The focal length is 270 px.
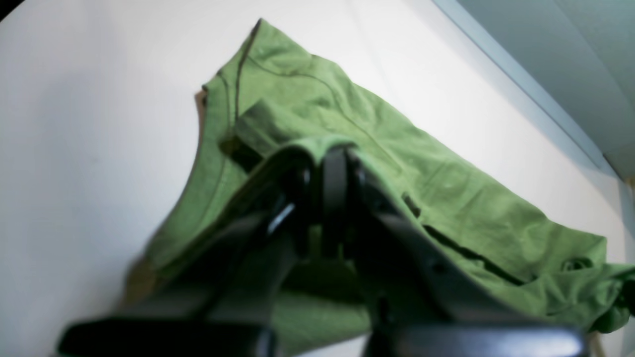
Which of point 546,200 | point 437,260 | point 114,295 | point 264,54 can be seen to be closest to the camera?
point 437,260

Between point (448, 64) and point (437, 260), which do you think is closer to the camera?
point (437, 260)

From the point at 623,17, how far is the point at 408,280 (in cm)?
62.3

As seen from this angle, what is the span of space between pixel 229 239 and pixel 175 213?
0.481 ft

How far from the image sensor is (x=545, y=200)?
401 millimetres

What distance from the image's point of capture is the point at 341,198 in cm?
9.7

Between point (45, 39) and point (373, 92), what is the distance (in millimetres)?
293

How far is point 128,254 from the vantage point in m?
0.175

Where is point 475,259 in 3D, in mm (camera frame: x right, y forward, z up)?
(167, 294, -86)

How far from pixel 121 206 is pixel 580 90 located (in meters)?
0.725

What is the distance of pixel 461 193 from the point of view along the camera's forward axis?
0.999ft

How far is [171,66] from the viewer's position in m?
0.229

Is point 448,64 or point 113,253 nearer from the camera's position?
point 113,253

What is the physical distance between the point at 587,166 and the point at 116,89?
2.377 feet

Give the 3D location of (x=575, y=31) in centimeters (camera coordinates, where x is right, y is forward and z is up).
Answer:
(42.5, 44.4, 25.3)

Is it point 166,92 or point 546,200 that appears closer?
point 166,92

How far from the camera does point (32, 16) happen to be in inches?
7.74

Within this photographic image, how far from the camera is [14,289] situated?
0.147 metres

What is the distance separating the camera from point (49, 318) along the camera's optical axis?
15.0 cm

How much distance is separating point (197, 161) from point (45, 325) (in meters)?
0.129

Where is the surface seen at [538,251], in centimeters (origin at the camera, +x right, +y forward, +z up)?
(26.8, 33.2, -8.7)

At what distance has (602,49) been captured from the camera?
0.444 m

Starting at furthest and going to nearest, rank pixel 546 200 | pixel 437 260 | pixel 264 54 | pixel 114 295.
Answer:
1. pixel 546 200
2. pixel 264 54
3. pixel 114 295
4. pixel 437 260
